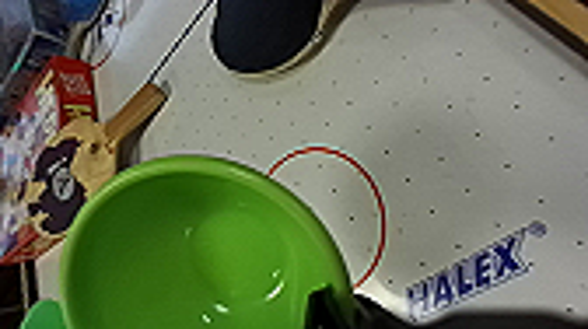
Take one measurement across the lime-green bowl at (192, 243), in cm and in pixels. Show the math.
Real size ≈ 10.6 cm
Edges: (68, 243), (330, 243)
Size in pixels = 330 - 68 = 262 px
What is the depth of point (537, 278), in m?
0.174
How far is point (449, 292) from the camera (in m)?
0.199
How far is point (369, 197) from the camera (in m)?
0.237
